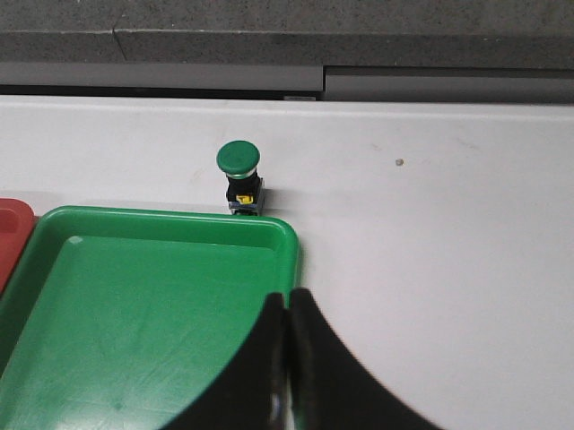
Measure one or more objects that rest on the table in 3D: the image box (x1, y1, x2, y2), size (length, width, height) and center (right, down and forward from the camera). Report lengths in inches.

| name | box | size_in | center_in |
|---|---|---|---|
| black bottle with green cap | [217, 141, 264, 215] | [1.4, 1.4, 3.1] | [-1.6, -1.1, 16.4] |

